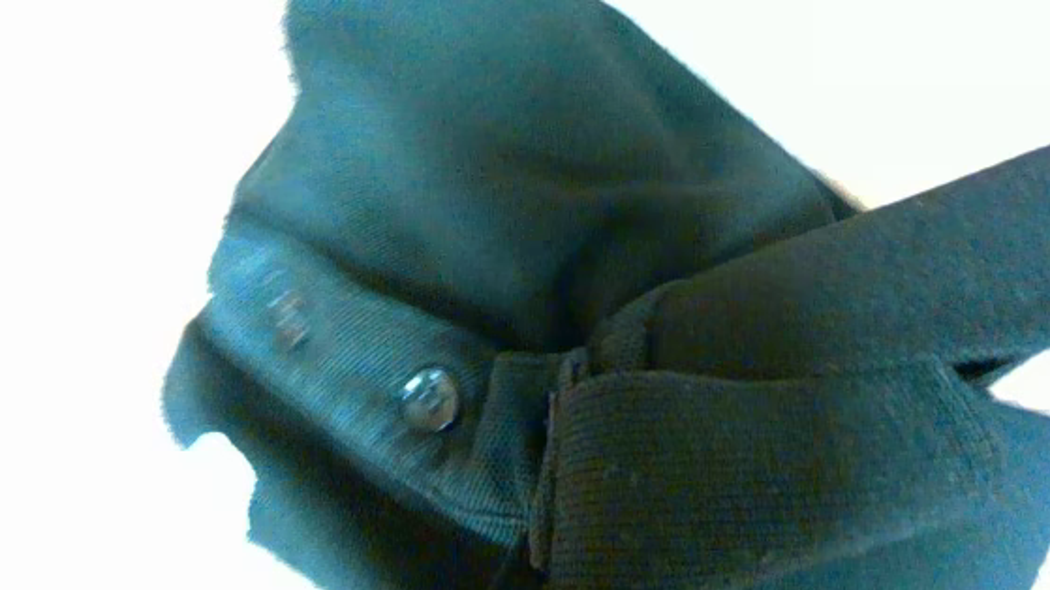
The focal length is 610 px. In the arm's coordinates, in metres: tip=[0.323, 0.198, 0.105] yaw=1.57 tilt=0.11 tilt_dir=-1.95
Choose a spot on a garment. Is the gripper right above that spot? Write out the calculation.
Garment: at (633, 269)
Going straight down, the gripper lands at: (604, 314)
Offset right in the picture: about 0.008 m
Offset up in the picture: about 0.024 m
Picture right, in the arm's axes = (cos(yaw), sin(yaw)) = (cos(1.57), sin(1.57)) = (0.001, 1.000)
Picture up, in the arm's axes = (-sin(yaw), cos(yaw)) = (-1.000, 0.001)
Move = offset right * picture right + offset up * picture up = 0.008 * (0.001, 1.000) + 0.024 * (-1.000, 0.001) = (-0.024, 0.008) m
New position = tip + move = (0.323, 0.198) + (-0.024, 0.008) = (0.299, 0.206) m
Distance to move = sqrt((-0.024)^2 + 0.008^2) = 0.025 m
Lined up (within 0.02 m)? 0.025 >= 0.02, so no
